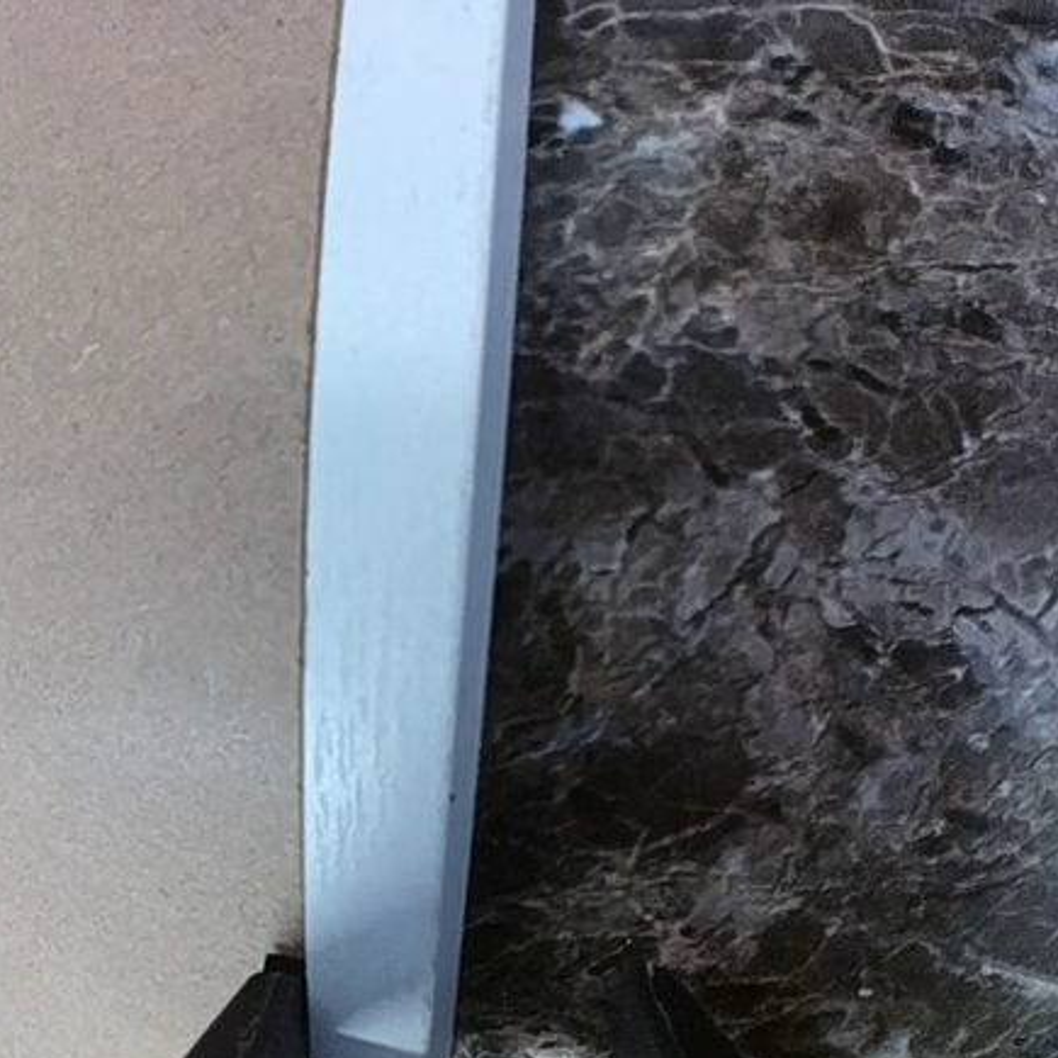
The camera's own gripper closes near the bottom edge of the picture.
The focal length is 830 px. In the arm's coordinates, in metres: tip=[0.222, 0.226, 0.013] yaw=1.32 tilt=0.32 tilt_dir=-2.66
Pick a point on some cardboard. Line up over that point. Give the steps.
Cardboard: at (10, 232)
Spot straight below the gripper: (460, 1008)
Error right in the image ≈ -0.056 m
Error up in the image ≈ 0.095 m
Image right, in the arm's axes = (cos(yaw), sin(yaw)) = (cos(1.32), sin(1.32)) = (0.248, 0.969)
Image up, in the arm's axes = (-sin(yaw), cos(yaw)) = (-0.969, 0.248)
Move = error right · image right + error up · image up = -0.056 · (0.248, 0.969) + 0.095 · (-0.969, 0.248) = (-0.106, -0.031) m
New position = tip + move = (0.222, 0.226) + (-0.106, -0.031) = (0.116, 0.195) m
Length of the move = √((-0.106)² + (-0.031)²) = 0.110 m
Lined up before moving (within 0.02 m)? 0.110 ≥ 0.02, so no
